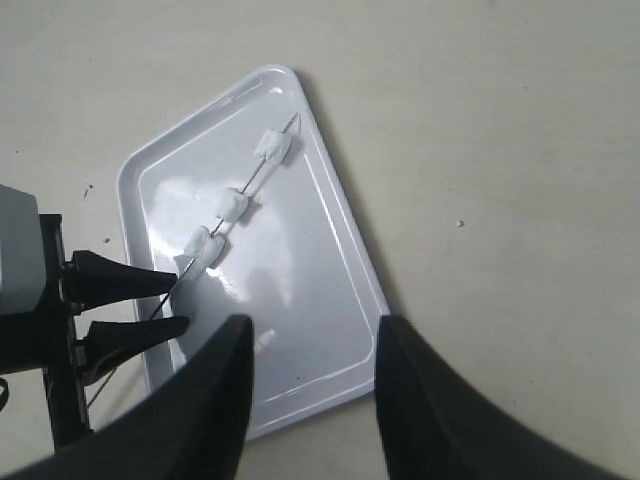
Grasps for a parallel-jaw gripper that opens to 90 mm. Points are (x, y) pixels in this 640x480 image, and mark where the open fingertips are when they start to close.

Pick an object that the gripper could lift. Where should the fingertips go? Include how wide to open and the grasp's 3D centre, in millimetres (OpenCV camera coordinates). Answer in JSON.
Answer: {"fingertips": [[305, 377], [319, 446]], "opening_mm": 42, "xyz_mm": [-4, 122, 316]}

